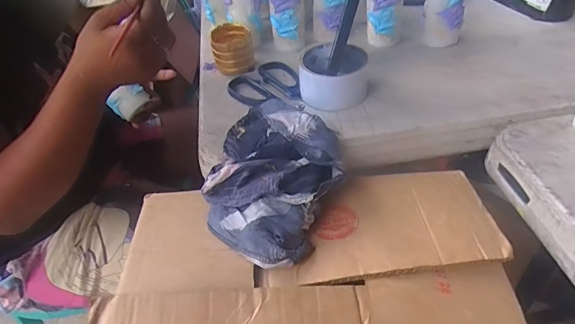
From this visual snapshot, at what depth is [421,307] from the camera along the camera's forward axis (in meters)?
0.340

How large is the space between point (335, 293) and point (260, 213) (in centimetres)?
9.9

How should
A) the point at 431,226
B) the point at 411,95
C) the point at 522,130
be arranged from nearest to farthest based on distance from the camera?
the point at 431,226 < the point at 522,130 < the point at 411,95

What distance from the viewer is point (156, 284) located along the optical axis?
1.270 ft

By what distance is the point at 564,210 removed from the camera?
0.359 m

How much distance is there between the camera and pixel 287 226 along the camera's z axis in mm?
382

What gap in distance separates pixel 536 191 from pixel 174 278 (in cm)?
35.5

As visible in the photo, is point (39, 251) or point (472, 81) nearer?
point (472, 81)

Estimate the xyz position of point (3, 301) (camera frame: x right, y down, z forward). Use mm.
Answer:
(-451, 221, 643)

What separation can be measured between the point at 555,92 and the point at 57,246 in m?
0.724

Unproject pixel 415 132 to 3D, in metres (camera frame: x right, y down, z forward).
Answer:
(0.144, -0.034, 0.458)

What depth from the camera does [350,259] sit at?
379 mm

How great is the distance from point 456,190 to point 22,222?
0.537 metres

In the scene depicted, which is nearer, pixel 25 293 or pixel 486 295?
pixel 486 295

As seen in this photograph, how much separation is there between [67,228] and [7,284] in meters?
0.120

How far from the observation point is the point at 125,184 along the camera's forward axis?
2.401 ft

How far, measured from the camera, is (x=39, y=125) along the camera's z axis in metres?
0.460

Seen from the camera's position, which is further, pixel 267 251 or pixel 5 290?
pixel 5 290

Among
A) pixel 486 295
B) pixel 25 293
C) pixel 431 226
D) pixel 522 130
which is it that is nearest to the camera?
pixel 486 295

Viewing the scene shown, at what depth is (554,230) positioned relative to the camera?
1.201 ft

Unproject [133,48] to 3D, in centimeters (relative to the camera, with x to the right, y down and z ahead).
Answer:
(-15.8, -11.6, 41.6)

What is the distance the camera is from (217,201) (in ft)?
1.362
